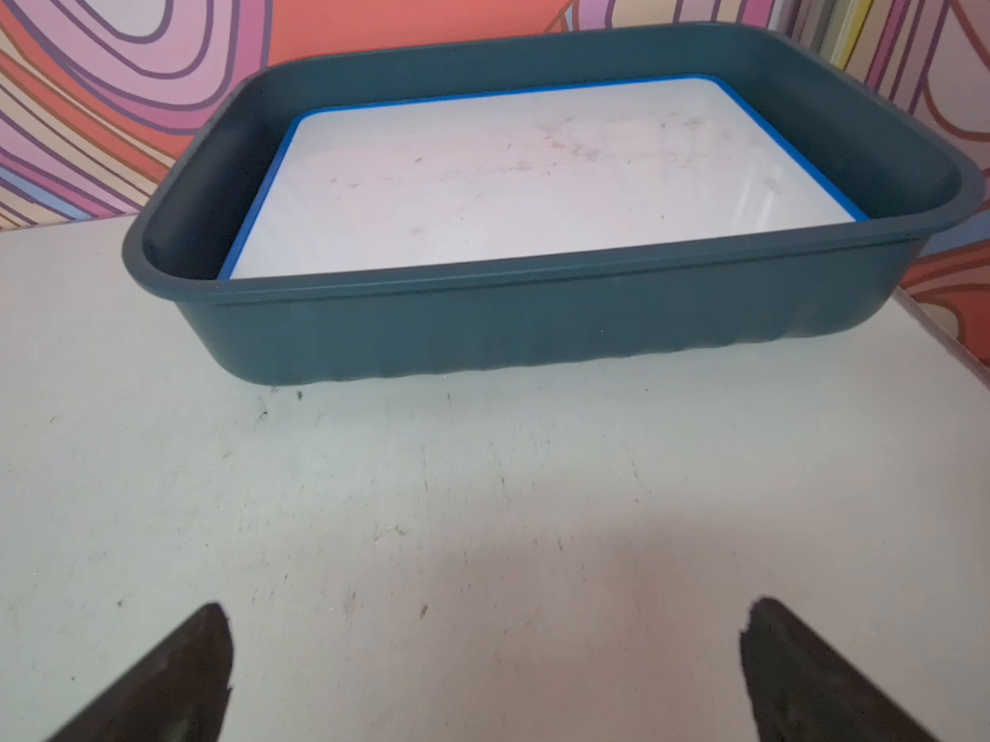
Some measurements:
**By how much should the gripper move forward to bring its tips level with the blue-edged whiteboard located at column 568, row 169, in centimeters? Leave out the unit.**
24.7

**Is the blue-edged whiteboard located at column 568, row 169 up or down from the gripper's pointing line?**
up

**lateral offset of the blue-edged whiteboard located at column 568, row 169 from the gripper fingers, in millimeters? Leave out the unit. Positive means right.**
40

